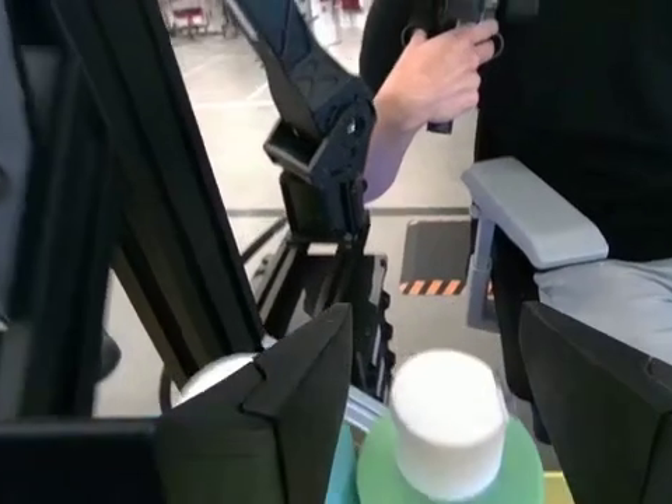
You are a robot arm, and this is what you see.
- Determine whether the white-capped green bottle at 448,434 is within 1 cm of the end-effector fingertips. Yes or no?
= no
